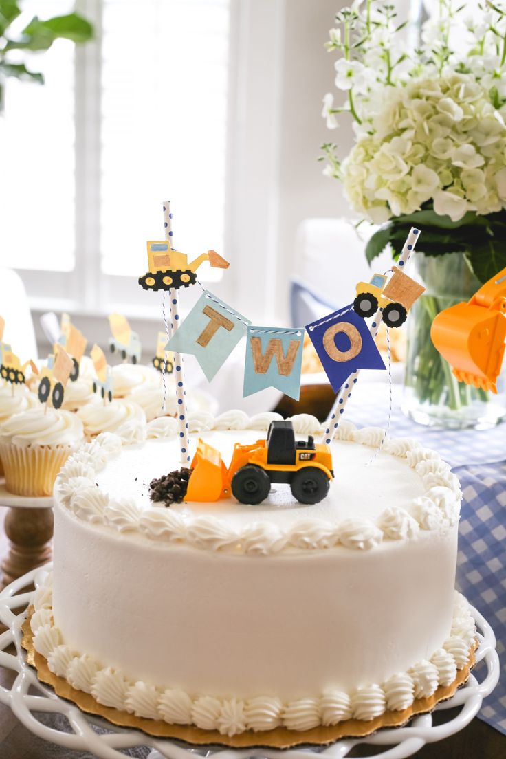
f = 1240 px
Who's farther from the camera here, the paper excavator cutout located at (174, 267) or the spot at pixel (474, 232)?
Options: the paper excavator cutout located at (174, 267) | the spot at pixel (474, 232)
the spot at pixel (474, 232)
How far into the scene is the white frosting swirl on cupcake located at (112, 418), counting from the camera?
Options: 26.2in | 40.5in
40.5in
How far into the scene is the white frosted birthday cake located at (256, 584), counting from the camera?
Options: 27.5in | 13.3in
27.5in
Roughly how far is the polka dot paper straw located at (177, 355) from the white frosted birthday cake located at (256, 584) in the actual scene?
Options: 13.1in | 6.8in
6.8in
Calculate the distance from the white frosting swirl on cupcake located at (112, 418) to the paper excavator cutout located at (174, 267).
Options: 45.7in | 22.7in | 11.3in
11.3in
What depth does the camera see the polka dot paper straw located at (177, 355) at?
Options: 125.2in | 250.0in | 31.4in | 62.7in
31.4in
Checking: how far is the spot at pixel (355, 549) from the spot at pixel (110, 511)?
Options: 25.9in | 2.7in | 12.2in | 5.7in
5.7in
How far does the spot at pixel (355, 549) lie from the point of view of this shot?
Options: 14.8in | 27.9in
27.9in
